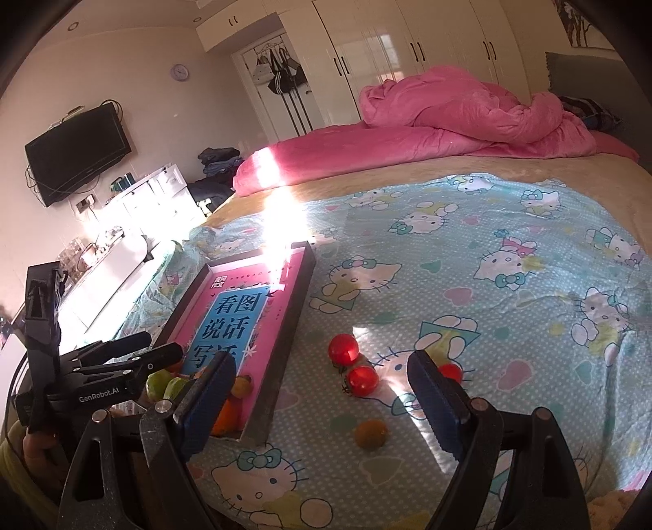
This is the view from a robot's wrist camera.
Input: closer one? the white furniture at pixel x=135, y=228 / the cherry tomatoes at pixel x=346, y=350
Output: the cherry tomatoes
Input: Give me the range from the camera to the spot at x=522, y=231.
Output: about 28.6cm
Input: dist the white furniture at pixel x=135, y=228 to the cherry tomatoes at pixel x=346, y=350?
Output: about 148.6cm
Input: Say the depth of the spot at x=318, y=222.
Output: about 51.5cm
Input: Need to know the nearer one: the spot at x=207, y=312 or the spot at x=503, y=416.
Output: the spot at x=503, y=416
Input: Which is at a greater distance from the camera, the spot at x=416, y=181 or the spot at x=375, y=90?
Output: the spot at x=375, y=90
Input: Estimate the distance between the camera and the spot at x=162, y=182.
Output: about 127.4cm
